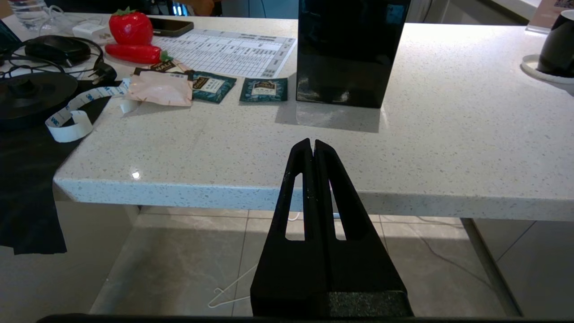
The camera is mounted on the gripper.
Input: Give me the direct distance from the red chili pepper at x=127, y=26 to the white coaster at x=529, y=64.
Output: 78.2 cm
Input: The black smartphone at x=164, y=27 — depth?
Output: 68.6 cm
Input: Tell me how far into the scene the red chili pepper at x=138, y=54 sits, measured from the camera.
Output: 53.5 cm
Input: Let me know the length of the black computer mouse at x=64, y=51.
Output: 10.9 cm
